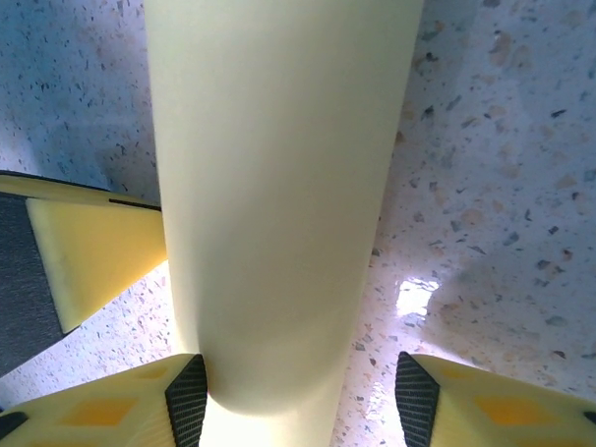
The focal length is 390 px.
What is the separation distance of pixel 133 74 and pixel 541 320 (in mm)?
137

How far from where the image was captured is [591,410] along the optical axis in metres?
0.06

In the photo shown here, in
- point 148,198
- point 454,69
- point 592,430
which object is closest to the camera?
point 592,430

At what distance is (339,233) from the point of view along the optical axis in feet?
0.27

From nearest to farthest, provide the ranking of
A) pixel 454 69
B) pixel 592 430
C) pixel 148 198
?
pixel 592 430
pixel 454 69
pixel 148 198

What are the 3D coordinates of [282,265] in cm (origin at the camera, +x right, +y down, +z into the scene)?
(-0.3, 0.9, 8.0)

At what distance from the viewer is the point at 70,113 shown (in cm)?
15.3

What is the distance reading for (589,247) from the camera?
7.5 centimetres

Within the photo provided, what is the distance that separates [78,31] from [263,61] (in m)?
0.11

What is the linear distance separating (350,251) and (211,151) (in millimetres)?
37

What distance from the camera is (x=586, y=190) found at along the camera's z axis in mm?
73

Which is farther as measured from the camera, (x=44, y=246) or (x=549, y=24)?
(x=44, y=246)

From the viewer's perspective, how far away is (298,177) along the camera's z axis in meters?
0.07

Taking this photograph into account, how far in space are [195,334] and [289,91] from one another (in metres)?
0.06

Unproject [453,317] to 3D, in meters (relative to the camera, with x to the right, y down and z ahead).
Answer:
(0.039, 0.023, 0.095)

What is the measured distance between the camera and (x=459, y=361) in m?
0.10

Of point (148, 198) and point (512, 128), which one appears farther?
point (148, 198)

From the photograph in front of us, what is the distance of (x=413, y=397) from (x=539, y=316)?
0.03m

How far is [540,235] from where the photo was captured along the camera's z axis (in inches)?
3.12

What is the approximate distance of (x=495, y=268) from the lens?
3.39 inches

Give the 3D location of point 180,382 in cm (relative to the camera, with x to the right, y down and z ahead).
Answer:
(-2.3, 3.2, 7.6)

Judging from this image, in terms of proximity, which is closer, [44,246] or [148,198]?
[44,246]
